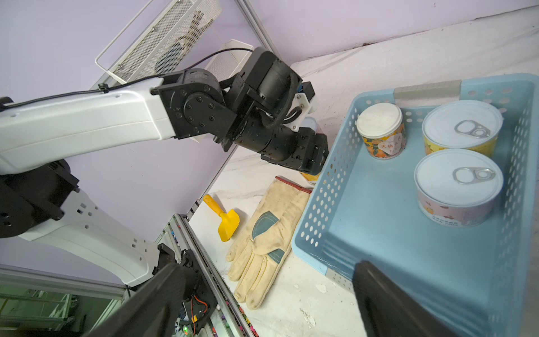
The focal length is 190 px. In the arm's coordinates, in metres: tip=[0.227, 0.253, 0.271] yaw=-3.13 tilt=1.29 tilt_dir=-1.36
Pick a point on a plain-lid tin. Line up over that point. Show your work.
Plain-lid tin: at (379, 122)
Going straight down, the gripper lands at: (380, 325)
Offset right in the image ≈ 0.107 m
Offset up in the image ≈ 0.232 m
Image right, in the arm's axes = (cos(yaw), sin(yaw)) = (cos(-3.13), sin(-3.13)) = (-1.000, -0.012)
Image up, in the arm's axes = (-sin(yaw), cos(yaw)) = (0.012, -1.000)
Move = offset right × image right + offset up × image up = 0.107 × (-1.000, -0.012) + 0.232 × (0.012, -1.000) = (-0.104, -0.233) m
New position = tip + move = (0.227, 0.253) + (-0.104, -0.233) = (0.123, 0.020) m
Distance to move = √((-0.104)² + (-0.233)²) = 0.255 m
Lined up already (within 0.02 m)? 0.255 ≥ 0.02, so no
